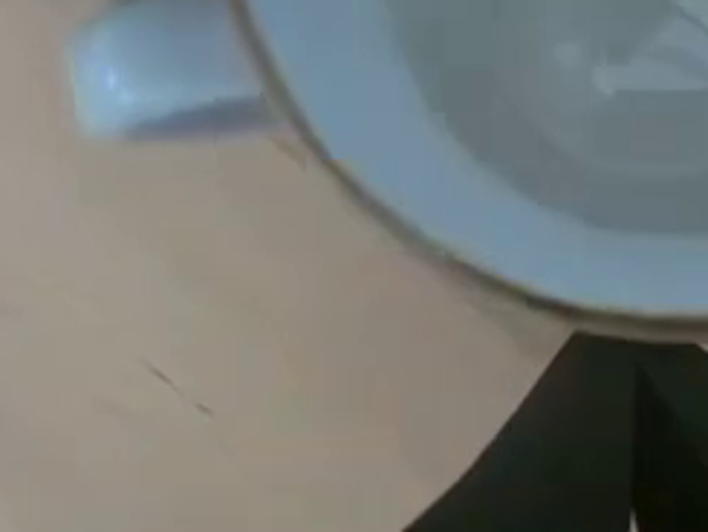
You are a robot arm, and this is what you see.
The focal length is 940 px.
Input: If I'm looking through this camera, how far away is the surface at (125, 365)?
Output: About 293 millimeters.
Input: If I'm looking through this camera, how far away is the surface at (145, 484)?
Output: About 294 millimeters.
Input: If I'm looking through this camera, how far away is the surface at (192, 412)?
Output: About 287 millimeters.
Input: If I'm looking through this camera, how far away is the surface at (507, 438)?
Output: About 75 millimeters.
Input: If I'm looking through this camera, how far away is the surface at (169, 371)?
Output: About 289 millimeters.
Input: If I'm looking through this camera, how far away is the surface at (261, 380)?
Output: About 280 millimeters.
